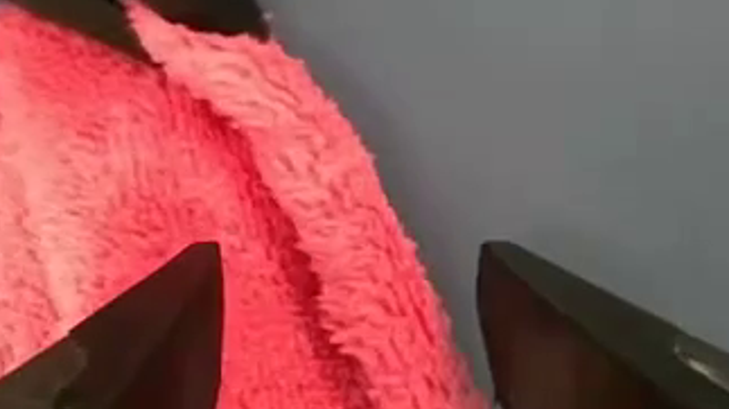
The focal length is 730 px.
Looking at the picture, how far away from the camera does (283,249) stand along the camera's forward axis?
0.139 metres

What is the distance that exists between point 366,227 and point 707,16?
2.76 inches

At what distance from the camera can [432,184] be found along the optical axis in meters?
0.138

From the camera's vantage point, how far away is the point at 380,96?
142 millimetres

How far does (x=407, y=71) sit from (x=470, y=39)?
0.013 metres

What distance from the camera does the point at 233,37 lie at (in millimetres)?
133

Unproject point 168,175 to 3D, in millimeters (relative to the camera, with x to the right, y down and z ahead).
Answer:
(-39, -6, 140)

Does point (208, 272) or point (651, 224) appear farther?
point (651, 224)

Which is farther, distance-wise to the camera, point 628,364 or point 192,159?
point 192,159

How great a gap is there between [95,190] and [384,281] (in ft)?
0.193

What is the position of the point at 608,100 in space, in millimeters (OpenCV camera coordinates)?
(43, -19, 134)

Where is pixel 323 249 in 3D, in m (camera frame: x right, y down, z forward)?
(-0.008, 0.008, 0.133)

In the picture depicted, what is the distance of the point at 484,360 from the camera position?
133 millimetres

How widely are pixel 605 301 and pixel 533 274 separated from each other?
11 millimetres

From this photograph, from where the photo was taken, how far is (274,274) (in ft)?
0.456

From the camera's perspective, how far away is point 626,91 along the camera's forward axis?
13.4 cm

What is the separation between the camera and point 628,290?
0.129 meters

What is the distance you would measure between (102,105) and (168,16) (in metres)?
0.025

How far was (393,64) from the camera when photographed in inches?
5.62

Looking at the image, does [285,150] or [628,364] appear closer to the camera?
[628,364]

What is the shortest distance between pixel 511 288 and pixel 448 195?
4.3 cm
